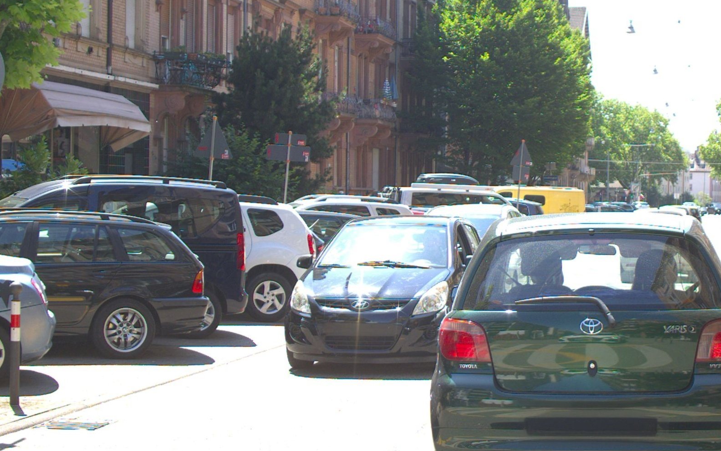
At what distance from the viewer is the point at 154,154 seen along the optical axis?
42.5 meters

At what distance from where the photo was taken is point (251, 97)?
4984 centimetres

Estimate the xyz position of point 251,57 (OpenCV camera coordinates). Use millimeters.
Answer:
(-3448, -5301, 49638)

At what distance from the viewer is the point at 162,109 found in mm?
39400

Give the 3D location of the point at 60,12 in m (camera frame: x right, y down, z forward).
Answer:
(-4.60, -3.25, 24.04)

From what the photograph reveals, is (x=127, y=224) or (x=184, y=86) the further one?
(x=184, y=86)

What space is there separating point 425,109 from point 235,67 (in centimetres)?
3342

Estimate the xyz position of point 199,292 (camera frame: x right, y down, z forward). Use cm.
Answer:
(-166, 68, 1617)

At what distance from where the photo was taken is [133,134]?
131ft

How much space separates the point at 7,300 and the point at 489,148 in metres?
61.9

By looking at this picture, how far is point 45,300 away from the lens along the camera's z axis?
525 inches

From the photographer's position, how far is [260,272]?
60.6ft

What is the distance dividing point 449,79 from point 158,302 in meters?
59.0

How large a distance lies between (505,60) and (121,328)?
55009mm

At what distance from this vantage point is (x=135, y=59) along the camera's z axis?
40.2m

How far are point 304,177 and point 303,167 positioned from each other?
99 cm

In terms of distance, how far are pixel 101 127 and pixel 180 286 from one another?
63.3ft

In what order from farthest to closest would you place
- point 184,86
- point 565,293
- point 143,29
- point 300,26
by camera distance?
1. point 300,26
2. point 184,86
3. point 143,29
4. point 565,293

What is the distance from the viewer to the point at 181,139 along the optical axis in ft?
142

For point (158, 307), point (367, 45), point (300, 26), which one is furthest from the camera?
point (367, 45)

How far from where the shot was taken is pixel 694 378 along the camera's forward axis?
7197 millimetres

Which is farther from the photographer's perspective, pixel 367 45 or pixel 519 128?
pixel 519 128

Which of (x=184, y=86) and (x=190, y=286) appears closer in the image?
(x=190, y=286)
